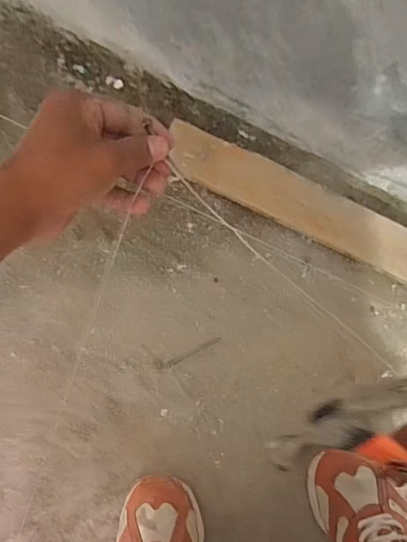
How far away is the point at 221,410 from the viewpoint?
51.9cm

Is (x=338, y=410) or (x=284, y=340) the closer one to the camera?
(x=338, y=410)

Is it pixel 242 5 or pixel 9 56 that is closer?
pixel 242 5

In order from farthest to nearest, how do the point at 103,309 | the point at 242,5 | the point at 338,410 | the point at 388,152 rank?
the point at 103,309
the point at 388,152
the point at 242,5
the point at 338,410

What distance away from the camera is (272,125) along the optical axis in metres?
0.539

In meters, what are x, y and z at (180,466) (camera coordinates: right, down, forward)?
(-0.031, 0.261, 0.504)

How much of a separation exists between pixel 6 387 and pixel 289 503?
398 mm

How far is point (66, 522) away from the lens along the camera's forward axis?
49.3 cm

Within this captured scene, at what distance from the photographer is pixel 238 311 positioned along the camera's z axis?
54.0cm

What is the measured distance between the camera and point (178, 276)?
542mm

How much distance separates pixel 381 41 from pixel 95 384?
0.435 meters

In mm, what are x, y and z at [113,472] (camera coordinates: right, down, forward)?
(-119, 270, 502)

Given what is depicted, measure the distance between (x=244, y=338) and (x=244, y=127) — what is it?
246 millimetres

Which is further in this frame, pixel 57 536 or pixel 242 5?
pixel 57 536

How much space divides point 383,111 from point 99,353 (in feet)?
1.285

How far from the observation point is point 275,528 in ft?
1.621

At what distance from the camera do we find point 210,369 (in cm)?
52.6

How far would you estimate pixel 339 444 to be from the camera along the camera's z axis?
11.17 inches

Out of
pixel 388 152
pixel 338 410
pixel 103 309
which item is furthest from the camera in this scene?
pixel 103 309

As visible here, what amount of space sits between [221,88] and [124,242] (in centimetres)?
19.5

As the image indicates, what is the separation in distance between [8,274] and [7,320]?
2.22 inches

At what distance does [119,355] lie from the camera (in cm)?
52.8

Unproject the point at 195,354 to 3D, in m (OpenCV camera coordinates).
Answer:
(-0.011, 0.116, 0.527)
